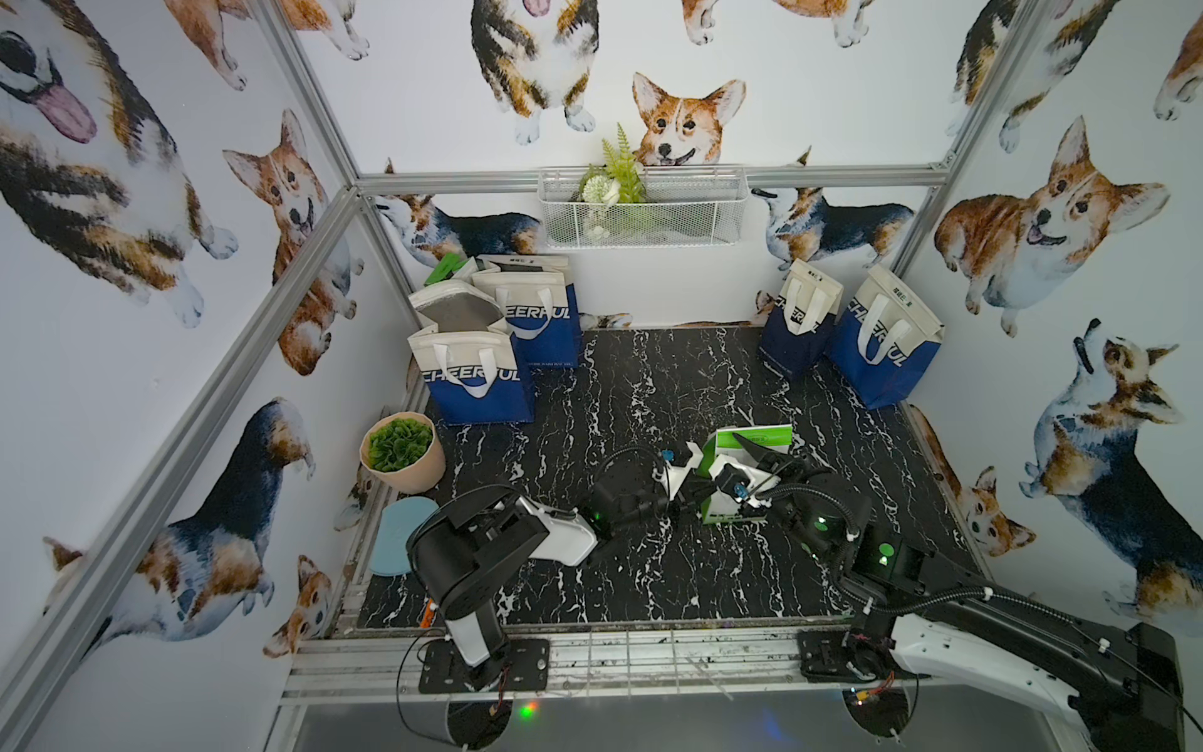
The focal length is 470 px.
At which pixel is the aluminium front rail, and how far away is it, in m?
(740, 654), 0.768 m
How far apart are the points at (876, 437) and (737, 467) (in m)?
0.58
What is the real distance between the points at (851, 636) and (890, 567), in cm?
21.3
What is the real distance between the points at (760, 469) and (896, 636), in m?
0.29
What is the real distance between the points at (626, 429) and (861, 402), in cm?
54.5
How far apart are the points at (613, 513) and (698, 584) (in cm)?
27.7
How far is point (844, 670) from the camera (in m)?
0.74
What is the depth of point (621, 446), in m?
1.02
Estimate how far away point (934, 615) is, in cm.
52.4
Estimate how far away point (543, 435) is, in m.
1.04
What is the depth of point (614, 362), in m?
1.17
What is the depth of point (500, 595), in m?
0.82
